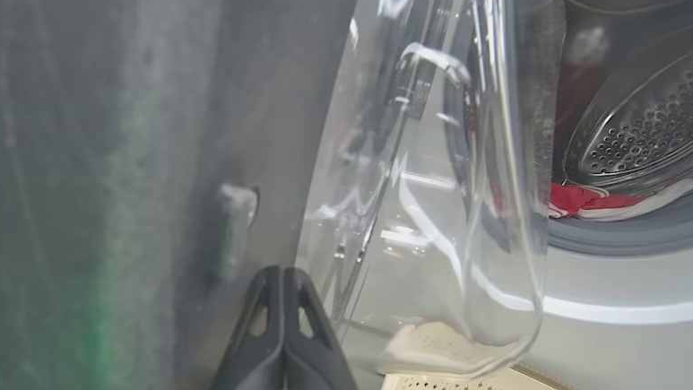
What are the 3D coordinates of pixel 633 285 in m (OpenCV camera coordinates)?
(0.267, 0.086, 0.454)

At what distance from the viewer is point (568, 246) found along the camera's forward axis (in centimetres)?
46.1

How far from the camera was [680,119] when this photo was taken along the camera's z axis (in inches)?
16.66

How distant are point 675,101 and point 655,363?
0.827ft

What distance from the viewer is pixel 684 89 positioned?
0.411 meters

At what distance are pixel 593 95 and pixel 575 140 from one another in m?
0.047

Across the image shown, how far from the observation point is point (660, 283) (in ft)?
1.457

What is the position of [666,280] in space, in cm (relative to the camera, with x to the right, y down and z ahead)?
(28.8, 7.8, 44.1)

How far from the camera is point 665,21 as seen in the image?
0.389 meters

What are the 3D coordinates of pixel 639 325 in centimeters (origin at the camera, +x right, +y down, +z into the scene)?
(27.7, 12.5, 45.9)

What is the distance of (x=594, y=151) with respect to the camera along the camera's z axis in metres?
0.463

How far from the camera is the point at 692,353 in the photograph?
1.492ft

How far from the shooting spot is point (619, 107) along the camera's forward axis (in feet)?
1.433

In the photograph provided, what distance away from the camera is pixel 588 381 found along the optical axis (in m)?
0.507
